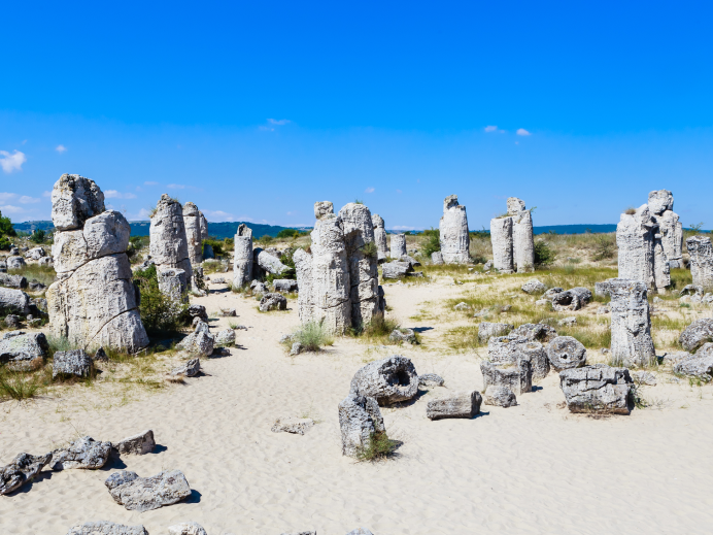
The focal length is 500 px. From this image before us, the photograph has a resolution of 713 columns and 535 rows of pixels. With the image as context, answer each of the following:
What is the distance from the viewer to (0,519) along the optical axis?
426 cm

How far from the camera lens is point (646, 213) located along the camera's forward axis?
14910 mm

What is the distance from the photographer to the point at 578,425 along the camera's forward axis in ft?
22.5

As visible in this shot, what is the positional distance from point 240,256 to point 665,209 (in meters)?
16.5

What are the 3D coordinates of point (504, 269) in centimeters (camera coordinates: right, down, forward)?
(703, 10, 2379)

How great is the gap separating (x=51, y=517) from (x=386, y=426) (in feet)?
13.4

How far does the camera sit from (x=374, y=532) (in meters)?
4.36

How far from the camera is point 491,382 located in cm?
837

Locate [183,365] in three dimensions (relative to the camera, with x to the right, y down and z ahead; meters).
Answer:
(-3.22, 1.83, 9.19)

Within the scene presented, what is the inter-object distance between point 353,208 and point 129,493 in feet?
30.2

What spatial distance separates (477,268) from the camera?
83.8ft

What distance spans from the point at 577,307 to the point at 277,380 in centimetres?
965

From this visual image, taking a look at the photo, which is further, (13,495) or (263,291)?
(263,291)

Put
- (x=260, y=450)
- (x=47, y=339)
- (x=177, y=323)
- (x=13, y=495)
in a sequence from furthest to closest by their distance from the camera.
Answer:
(x=177, y=323) > (x=47, y=339) > (x=260, y=450) > (x=13, y=495)

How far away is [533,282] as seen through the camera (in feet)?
58.7

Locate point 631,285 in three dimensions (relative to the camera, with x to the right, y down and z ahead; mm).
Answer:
(4808, 308, 8801)

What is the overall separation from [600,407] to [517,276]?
15076 millimetres

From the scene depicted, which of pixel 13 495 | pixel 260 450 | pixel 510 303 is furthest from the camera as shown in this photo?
pixel 510 303

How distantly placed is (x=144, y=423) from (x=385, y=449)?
3.40 metres

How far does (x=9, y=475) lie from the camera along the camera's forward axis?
472 centimetres

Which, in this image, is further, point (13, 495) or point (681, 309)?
point (681, 309)

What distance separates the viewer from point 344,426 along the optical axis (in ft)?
19.9
